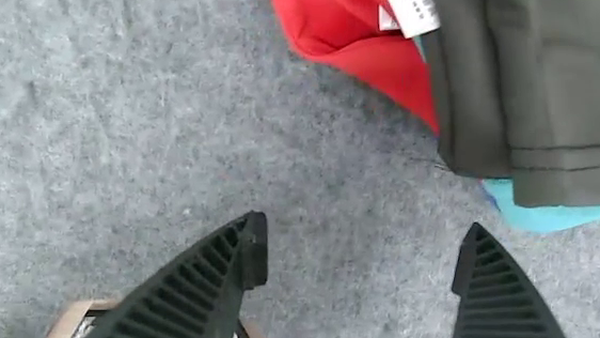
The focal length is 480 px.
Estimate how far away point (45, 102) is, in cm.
21.1
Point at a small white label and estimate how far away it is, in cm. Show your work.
Pixel: (412, 3)
Opposite edges: (396, 16), (433, 3)
Span in pixels = √((433 − 396)² + (16 − 3)²) = 39 px
Physical span ≈ 1.2 cm
Distance from the camera = focal length × physical span ÷ span in pixels = 480 × 1.2 ÷ 39 = 14.8 cm
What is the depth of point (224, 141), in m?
0.225
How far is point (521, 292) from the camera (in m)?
0.098
